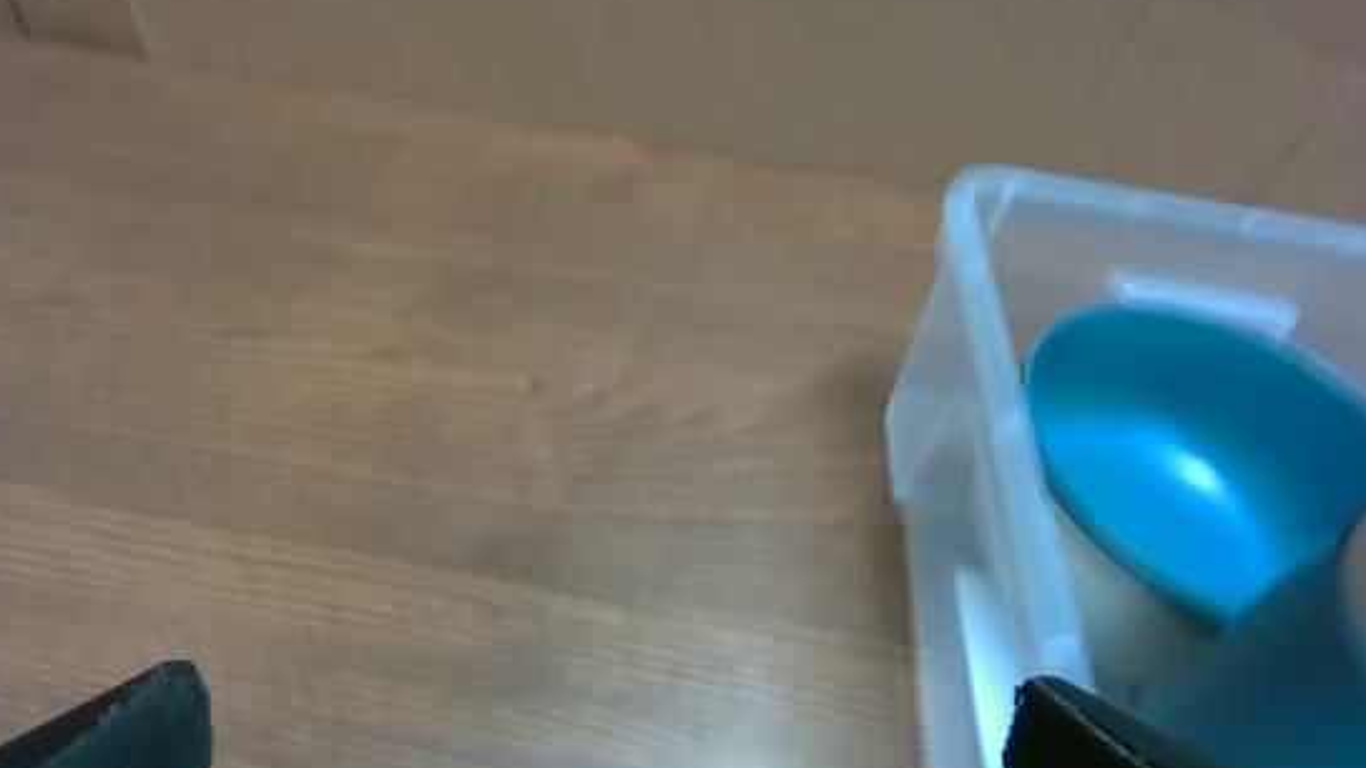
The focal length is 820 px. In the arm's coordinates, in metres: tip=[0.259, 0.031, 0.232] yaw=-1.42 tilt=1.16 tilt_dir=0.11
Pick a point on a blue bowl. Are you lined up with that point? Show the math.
Blue bowl: pixel (1224, 460)
Spot straight below the gripper: below the picture
Error right in the picture: about 0.315 m
Error up in the picture: about 0.202 m
Picture right, in the arm's axes = (cos(yaw), sin(yaw)) = (cos(-1.42), sin(-1.42)) = (0.150, -0.989)
Picture up, in the arm's axes = (-sin(yaw), cos(yaw)) = (0.989, 0.150)
Move = error right * picture right + error up * picture up = 0.315 * (0.150, -0.989) + 0.202 * (0.989, 0.150) = (0.247, -0.281) m
New position = tip + move = (0.259, 0.031) + (0.247, -0.281) = (0.506, -0.250) m
Length of the move = sqrt(0.247^2 + (-0.281)^2) = 0.374 m
Lined up (within 0.02 m)? 0.374 >= 0.02, so no
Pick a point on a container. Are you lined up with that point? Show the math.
Container: pixel (1060, 242)
Spot straight below the gripper: below the picture
Error right in the picture: about 0.220 m
Error up in the picture: about 0.271 m
Picture right, in the arm's axes = (cos(yaw), sin(yaw)) = (cos(-1.42), sin(-1.42)) = (0.150, -0.989)
Picture up, in the arm's axes = (-sin(yaw), cos(yaw)) = (0.989, 0.150)
Move = error right * picture right + error up * picture up = 0.220 * (0.150, -0.989) + 0.271 * (0.989, 0.150) = (0.301, -0.177) m
New position = tip + move = (0.259, 0.031) + (0.301, -0.177) = (0.560, -0.146) m
Length of the move = sqrt(0.301^2 + (-0.177)^2) = 0.349 m
Lined up (within 0.02 m)? 0.349 >= 0.02, so no
